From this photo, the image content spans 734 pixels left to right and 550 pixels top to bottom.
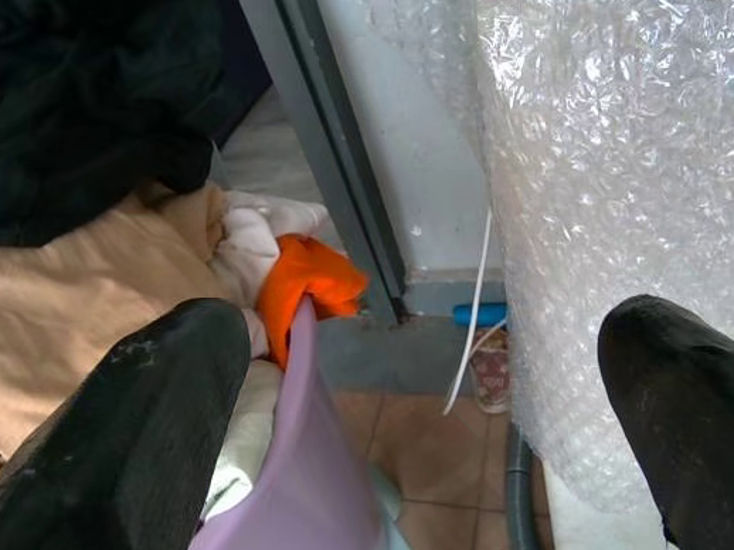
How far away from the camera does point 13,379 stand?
0.238m

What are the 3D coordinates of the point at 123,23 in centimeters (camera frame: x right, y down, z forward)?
(-12.7, -13.2, 31.5)

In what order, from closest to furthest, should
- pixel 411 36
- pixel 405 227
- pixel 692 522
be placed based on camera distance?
pixel 692 522 → pixel 411 36 → pixel 405 227

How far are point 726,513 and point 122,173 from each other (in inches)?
12.59

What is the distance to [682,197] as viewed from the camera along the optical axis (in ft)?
0.621

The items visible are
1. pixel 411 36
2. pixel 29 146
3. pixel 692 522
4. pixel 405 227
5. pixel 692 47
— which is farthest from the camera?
pixel 405 227

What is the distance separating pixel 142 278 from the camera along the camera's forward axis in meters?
0.292

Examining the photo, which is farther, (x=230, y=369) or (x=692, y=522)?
(x=230, y=369)

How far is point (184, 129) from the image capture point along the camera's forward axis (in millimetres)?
362

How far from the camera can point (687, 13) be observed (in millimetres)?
160

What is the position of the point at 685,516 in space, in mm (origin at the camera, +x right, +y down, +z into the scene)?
(43, 32, 75)

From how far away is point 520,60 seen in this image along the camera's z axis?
0.193 meters

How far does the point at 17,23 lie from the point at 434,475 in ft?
2.670

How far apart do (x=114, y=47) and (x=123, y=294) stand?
5.48 inches

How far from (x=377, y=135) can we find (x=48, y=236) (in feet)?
2.352

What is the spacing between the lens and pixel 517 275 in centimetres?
25.5

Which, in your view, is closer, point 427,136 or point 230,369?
point 230,369

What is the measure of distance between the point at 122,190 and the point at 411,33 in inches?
7.00

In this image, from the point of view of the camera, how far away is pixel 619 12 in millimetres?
168

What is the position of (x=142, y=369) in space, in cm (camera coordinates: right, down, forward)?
(-2.7, 1.1, 7.1)

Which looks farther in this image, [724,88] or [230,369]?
[724,88]

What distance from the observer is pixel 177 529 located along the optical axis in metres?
0.074

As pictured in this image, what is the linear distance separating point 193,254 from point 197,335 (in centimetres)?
25.8
